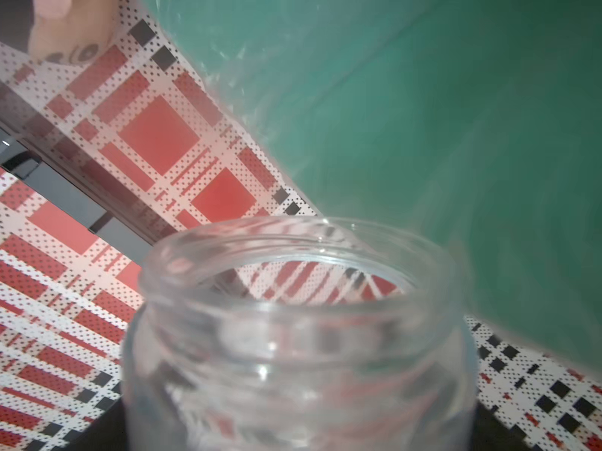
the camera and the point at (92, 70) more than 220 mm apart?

Yes.

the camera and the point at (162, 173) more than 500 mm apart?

No.

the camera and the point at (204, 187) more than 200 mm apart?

Yes.

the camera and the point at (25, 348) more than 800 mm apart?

No.

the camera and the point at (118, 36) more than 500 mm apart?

No.

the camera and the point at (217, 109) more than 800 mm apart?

No.

